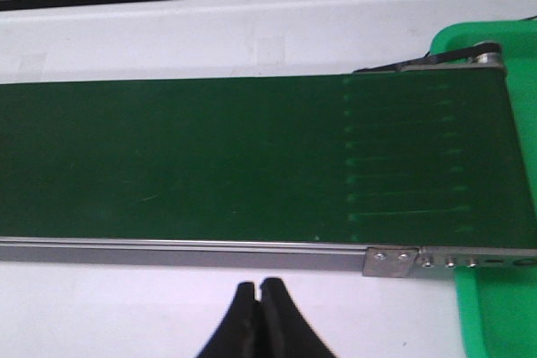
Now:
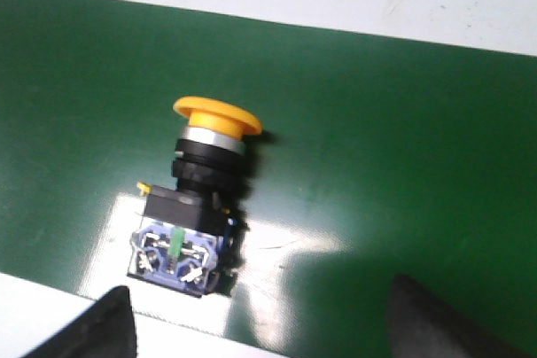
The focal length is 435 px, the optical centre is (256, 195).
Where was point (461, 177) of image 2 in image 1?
[258, 135]
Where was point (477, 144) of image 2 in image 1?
[264, 118]
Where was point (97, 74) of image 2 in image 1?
[54, 119]
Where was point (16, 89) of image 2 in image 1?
[3, 134]
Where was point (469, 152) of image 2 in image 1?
[261, 123]
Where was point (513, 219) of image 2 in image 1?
[286, 149]
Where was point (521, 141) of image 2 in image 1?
[285, 113]
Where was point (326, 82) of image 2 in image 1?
[185, 102]
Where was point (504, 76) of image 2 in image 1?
[274, 85]
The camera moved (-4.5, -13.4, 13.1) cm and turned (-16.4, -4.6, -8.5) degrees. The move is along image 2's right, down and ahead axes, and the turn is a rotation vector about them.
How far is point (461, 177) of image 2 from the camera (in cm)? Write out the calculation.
Match in image 1: (258, 135)
Lens distortion: small
With the camera's turn undone = (258, 135) rotated by (16.4, 4.6, 8.5) degrees = (314, 3)
Disparity in y = 3 - 177 = -174 px
Pixels from centre = 3 - 195 = -192 px
Depth = (focal length * move down - pixels from centre * move ahead) / disparity = (435 * (-13.4) - (-192) * 13.1) / (-174) = (-5829 - (-2515.2)) / (-174) = -3313.8 / (-174) = 19.0 cm
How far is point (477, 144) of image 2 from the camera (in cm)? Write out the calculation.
Match in image 1: (264, 118)
Lens distortion: small
With the camera's turn undone = (264, 118) rotated by (16.4, 4.6, 8.5) degrees = (324, -17)
Disparity in y = -17 - 144 = -161 px
Pixels from centre = -17 - 195 = -212 px
Depth = (focal length * move down - pixels from centre * move ahead) / disparity = (435 * (-13.4) - (-212) * 13.1) / (-161) = (-5829 - (-2777.2)) / (-161) = -3051.8 / (-161) = 19.0 cm
